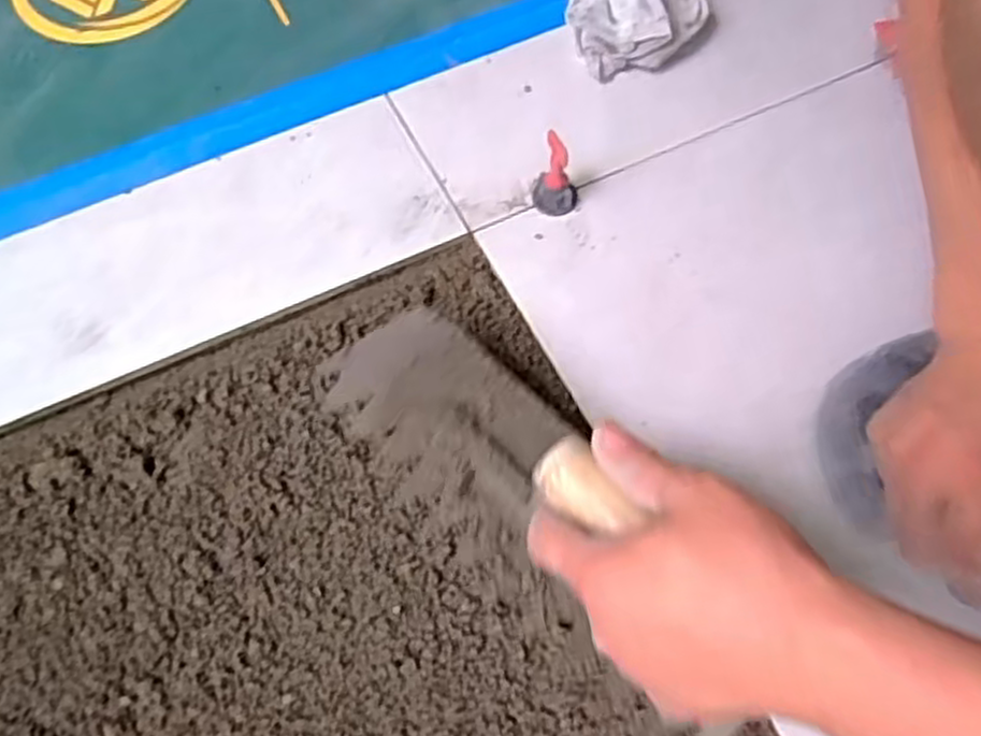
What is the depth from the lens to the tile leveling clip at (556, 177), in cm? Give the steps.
Edges: (548, 132), (569, 214)
Real size parallel to the image plane ≈ 5.9 cm
Apparent size = sqrt((569 - 548)^2 + (214 - 132)^2) = 85 px
Focal length ≈ 820 px
Depth = focal length * real size / apparent size = 820 * 5.9 / 85 = 56.9 cm
